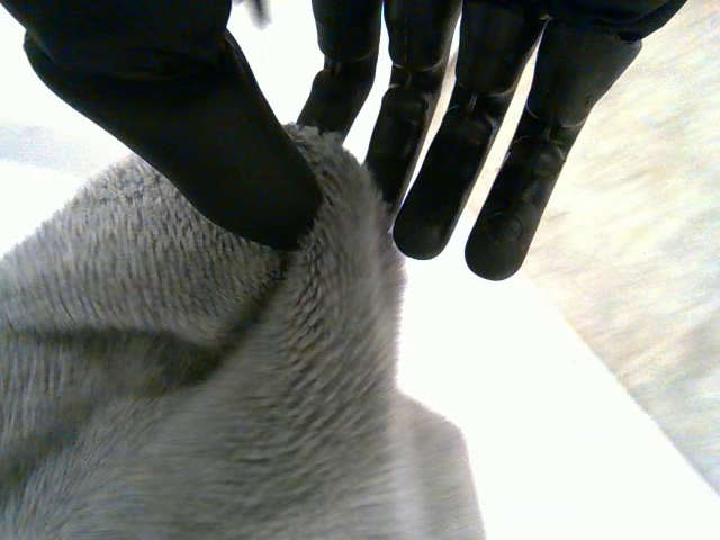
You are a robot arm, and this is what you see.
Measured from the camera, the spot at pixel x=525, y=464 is 32.4 cm away.
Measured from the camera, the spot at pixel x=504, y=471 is 30.6 cm away.
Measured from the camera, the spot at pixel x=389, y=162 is 14.3 cm away.
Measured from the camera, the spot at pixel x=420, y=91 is 14.2 cm away.
